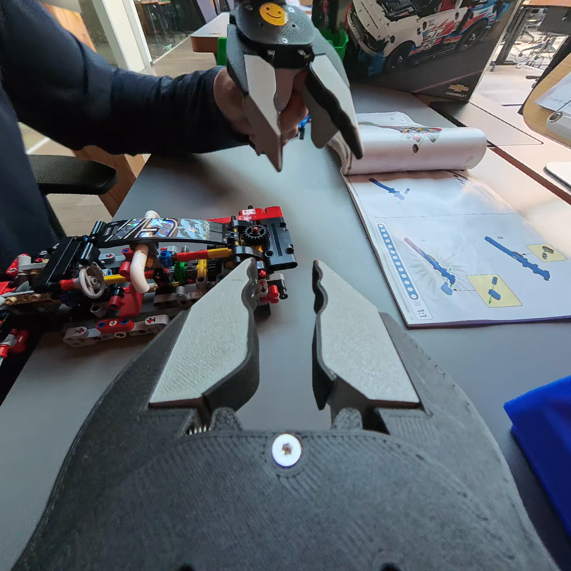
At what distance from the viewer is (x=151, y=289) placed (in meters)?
0.208

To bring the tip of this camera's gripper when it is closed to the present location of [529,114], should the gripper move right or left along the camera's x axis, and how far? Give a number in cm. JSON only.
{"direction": "right", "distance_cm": 33.9}

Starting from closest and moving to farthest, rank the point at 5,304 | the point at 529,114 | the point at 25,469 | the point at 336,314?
the point at 336,314 < the point at 25,469 < the point at 5,304 < the point at 529,114

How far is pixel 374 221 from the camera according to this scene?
11.01 inches

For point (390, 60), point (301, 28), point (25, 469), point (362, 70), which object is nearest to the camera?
point (25, 469)

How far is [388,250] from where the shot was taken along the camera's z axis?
0.251 meters

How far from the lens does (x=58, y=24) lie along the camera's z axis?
0.272 meters

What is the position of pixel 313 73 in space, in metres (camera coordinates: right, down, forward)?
(0.025, -0.190, 0.214)

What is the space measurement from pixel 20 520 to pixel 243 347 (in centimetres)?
16.7

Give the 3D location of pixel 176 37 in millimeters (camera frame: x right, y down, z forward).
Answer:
(-2274, -5171, 4985)

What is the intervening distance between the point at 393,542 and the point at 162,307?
20.4cm

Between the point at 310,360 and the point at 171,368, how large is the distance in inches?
4.91

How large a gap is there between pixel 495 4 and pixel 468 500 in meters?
0.828

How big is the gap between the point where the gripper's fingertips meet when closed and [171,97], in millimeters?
319

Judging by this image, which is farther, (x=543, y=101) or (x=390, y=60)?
(x=390, y=60)

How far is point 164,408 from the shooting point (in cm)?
6.2

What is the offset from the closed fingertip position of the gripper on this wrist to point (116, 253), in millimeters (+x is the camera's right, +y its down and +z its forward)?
(-175, -19, 95)

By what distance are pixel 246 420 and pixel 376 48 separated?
873 millimetres

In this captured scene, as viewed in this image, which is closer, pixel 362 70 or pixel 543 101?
pixel 543 101

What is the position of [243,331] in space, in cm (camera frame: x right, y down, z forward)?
(-1.5, 1.6, 8.4)

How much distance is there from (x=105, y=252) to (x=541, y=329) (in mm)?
407

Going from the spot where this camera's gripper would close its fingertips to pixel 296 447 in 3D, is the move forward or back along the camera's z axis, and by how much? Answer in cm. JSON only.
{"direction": "back", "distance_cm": 10.2}

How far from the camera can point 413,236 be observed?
0.870ft

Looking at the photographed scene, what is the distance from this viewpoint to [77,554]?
0.037 m

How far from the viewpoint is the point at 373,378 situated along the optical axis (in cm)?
6.9

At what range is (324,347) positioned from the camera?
0.079 metres
